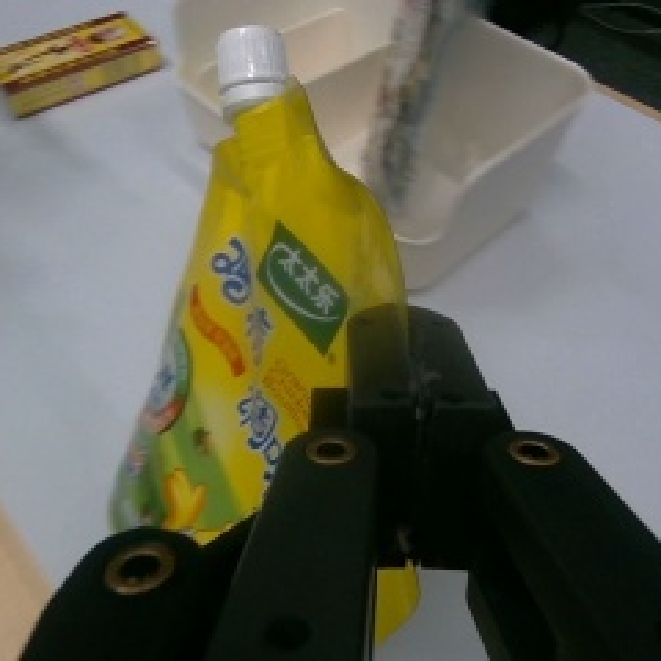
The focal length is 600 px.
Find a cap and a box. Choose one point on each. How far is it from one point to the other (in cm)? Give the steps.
Cap: at (252, 50), depth ≈ 12.4 cm
Box: at (48, 70), depth ≈ 43.4 cm
Offset across the image ≈ 23.4 cm
Depth offset = 43.4 - 12.4 = 31.0 cm
Total distance = √(offset across the image² + depth offset²) = √(23.4² + 31.0²) = 38.8 cm
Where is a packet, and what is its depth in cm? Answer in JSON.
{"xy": [293, 268], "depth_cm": 12.1}
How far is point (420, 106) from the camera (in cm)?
26.3
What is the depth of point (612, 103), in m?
0.465
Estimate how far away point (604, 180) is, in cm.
41.0
